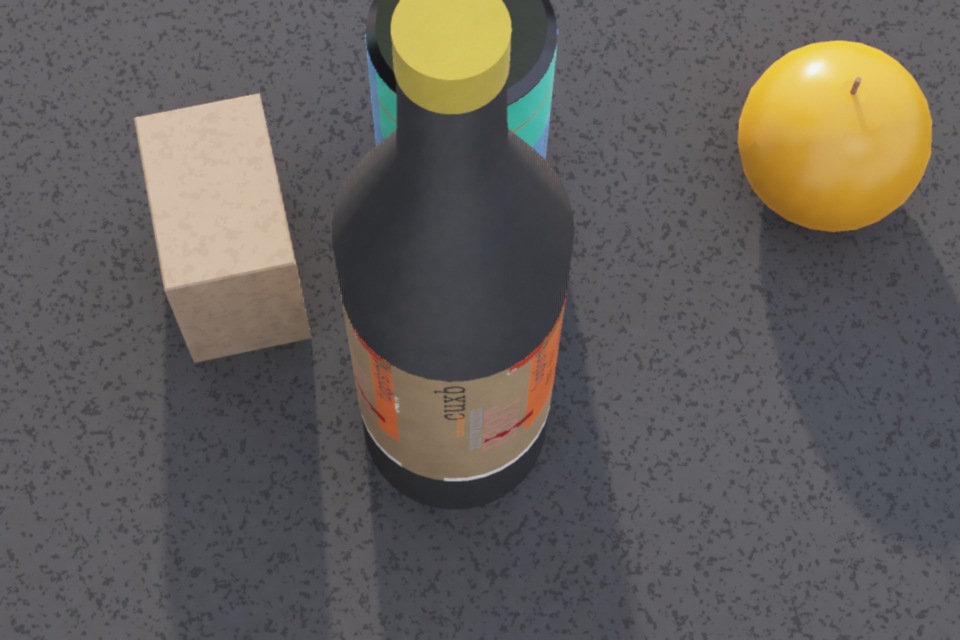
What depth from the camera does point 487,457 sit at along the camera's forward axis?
2.037 ft

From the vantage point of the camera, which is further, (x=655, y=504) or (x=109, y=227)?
(x=109, y=227)

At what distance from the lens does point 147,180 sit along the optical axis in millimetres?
648

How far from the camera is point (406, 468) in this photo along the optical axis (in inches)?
25.30

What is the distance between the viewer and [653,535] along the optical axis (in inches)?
26.59

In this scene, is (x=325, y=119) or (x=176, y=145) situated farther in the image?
(x=325, y=119)

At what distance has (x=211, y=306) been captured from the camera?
2.143 ft

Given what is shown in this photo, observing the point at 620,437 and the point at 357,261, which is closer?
the point at 357,261

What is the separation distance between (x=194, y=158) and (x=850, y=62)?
0.875ft

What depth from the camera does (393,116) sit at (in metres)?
0.651

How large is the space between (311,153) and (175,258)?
4.86 inches

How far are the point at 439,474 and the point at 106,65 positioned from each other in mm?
262

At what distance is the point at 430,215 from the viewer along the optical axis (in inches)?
18.63

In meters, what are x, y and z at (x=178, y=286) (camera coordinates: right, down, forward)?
(-0.114, -0.013, 0.631)

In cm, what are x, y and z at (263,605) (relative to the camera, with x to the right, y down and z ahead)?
(-8.6, 11.4, 66.3)

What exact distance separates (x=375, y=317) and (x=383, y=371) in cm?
4.6

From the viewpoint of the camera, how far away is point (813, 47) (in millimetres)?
692
